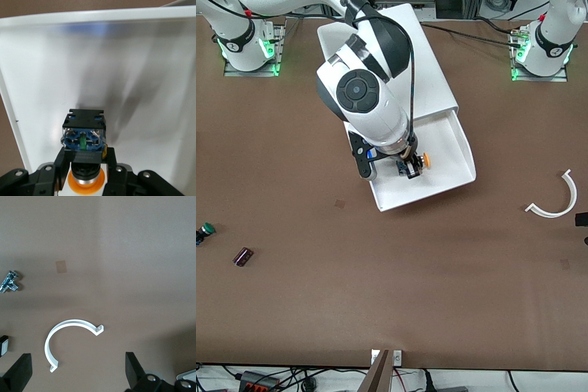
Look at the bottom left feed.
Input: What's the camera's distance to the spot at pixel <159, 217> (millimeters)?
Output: Looks like 379 millimeters.
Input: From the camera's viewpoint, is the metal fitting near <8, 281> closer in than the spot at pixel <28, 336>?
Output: Yes
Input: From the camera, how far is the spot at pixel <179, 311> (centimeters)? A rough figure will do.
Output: Looks like 45 centimeters.
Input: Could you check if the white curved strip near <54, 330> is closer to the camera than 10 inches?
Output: No
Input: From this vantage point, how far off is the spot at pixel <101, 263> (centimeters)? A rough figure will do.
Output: I'd estimate 39 centimeters.
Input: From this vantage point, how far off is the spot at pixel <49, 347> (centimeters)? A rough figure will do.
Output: The camera is 44 centimeters from the spot at pixel <49, 347>.
